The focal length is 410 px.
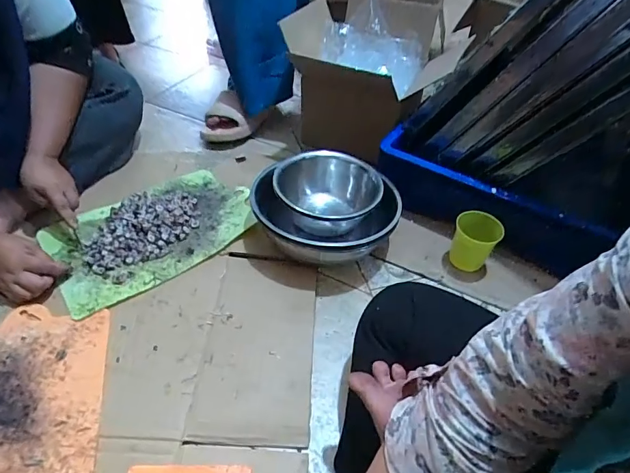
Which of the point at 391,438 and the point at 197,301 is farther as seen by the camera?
the point at 197,301

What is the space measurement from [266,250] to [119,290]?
0.816 ft

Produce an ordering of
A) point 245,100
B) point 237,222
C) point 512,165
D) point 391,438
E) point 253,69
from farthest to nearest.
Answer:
1. point 245,100
2. point 253,69
3. point 237,222
4. point 512,165
5. point 391,438

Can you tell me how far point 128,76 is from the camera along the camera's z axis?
90.8cm

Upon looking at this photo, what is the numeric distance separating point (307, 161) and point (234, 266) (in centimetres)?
25.4

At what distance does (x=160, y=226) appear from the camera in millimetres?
759

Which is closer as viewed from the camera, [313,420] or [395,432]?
[395,432]

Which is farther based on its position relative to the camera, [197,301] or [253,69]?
[253,69]

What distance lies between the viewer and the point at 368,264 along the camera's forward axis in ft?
2.447

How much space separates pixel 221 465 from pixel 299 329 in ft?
0.678

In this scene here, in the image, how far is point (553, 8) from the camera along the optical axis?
61.3 cm

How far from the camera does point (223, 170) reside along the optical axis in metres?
0.944

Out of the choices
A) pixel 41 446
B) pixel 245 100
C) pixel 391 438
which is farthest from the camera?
pixel 245 100

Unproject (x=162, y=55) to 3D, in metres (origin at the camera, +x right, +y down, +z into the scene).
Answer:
(-0.556, -0.664, 1.510)

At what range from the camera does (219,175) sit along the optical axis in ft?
3.135

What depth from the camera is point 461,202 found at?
2.623ft

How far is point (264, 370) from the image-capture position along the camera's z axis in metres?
0.582

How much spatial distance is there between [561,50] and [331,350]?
541 millimetres

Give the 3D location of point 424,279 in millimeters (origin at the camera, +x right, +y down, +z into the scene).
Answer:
(194, 77, 730)

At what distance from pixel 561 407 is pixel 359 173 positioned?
561 mm

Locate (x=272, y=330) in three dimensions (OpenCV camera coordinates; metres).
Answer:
(-0.064, 0.143, 0.630)

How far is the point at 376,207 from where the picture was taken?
0.710 metres

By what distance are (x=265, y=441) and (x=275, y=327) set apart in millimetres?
161
